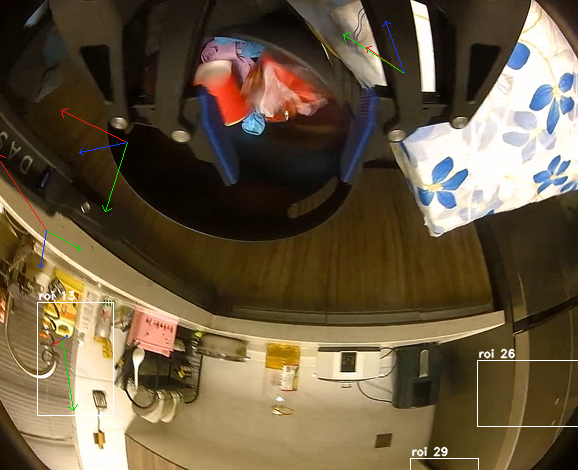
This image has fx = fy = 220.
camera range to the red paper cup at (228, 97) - 23.4 cm
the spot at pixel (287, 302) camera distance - 65.2 cm
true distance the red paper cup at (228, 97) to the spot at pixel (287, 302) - 56.7 cm
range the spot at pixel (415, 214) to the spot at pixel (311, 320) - 53.3 cm
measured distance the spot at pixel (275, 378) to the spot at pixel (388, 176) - 98.4 cm
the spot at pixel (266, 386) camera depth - 81.0 cm
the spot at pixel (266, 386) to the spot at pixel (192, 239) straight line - 71.4 cm
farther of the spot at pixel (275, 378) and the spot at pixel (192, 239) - the spot at pixel (275, 378)
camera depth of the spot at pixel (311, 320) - 61.3 cm
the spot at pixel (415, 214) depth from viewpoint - 73.8 cm
